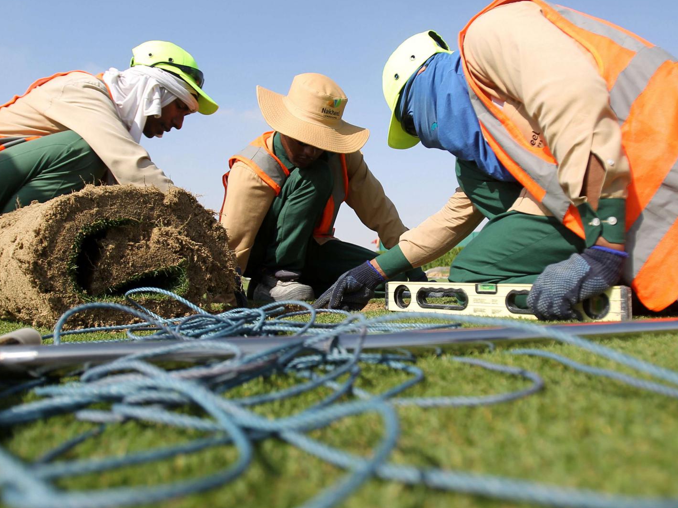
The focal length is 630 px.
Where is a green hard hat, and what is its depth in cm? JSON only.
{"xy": [403, 73], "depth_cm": 179.8}
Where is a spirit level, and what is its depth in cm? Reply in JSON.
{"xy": [498, 300], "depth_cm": 152.3}
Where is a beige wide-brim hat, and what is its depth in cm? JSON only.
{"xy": [313, 114], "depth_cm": 193.0}
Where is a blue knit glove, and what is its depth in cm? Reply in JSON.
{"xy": [574, 282], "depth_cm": 131.6}
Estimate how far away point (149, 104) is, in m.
2.010
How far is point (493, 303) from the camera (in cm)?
153.2
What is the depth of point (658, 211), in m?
1.357
